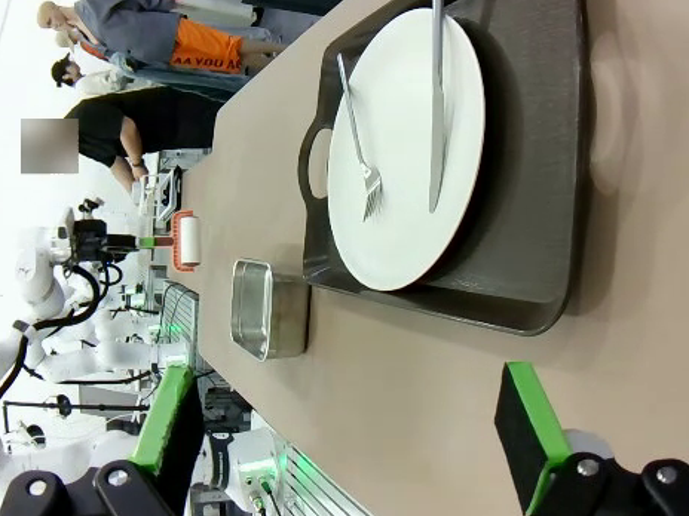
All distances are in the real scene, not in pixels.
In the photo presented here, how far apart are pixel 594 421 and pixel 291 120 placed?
2.071 ft

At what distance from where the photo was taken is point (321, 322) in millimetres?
640

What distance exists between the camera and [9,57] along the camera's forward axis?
13.190ft

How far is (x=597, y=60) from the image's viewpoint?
303 mm

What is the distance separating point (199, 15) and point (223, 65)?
0.454 m

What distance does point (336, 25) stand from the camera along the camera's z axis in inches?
26.38

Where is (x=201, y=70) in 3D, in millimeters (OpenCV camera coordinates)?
(-915, -1179, 3190)

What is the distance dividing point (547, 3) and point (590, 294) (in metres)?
0.208

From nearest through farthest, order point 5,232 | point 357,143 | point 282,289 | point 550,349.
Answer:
point 550,349, point 357,143, point 282,289, point 5,232

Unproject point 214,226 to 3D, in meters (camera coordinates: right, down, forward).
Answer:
(-0.289, -0.069, 1.173)

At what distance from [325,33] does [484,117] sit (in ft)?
1.357

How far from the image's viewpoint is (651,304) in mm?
264

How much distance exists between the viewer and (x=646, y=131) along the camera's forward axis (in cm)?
27.0

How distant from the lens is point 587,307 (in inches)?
12.00

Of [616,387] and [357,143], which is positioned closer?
[616,387]

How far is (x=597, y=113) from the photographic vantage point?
30.5 centimetres

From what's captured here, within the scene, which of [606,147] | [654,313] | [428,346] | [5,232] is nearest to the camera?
[654,313]

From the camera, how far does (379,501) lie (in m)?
0.496

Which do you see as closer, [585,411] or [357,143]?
[585,411]

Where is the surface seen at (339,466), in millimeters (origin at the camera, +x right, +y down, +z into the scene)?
(-7, 235, 577)

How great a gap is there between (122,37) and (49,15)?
47.5 centimetres

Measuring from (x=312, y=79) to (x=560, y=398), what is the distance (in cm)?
56.9

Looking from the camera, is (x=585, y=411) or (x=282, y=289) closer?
(x=585, y=411)
